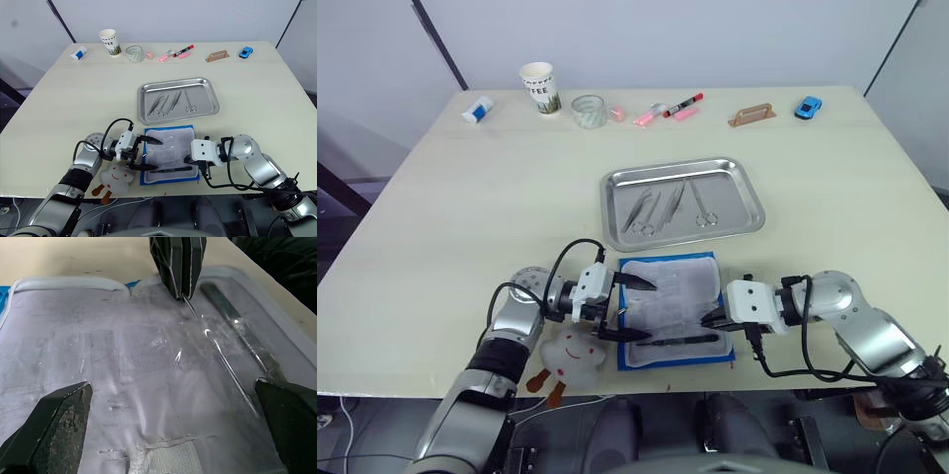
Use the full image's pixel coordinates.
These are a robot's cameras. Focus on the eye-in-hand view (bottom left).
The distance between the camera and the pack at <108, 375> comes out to 12.4 cm.
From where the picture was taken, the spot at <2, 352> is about 13.7 cm away.
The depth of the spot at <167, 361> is 13.0 cm.
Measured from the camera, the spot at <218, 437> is 9.7 cm away.
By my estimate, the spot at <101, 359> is 13.3 cm from the camera.
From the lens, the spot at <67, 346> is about 14.2 cm away.
